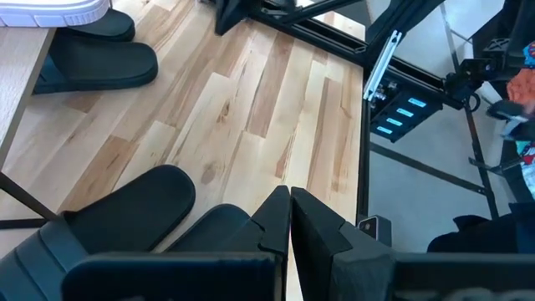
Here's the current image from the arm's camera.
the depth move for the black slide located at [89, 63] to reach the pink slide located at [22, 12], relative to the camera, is closer
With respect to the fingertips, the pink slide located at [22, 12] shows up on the left side of the frame.
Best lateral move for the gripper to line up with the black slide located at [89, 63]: left.
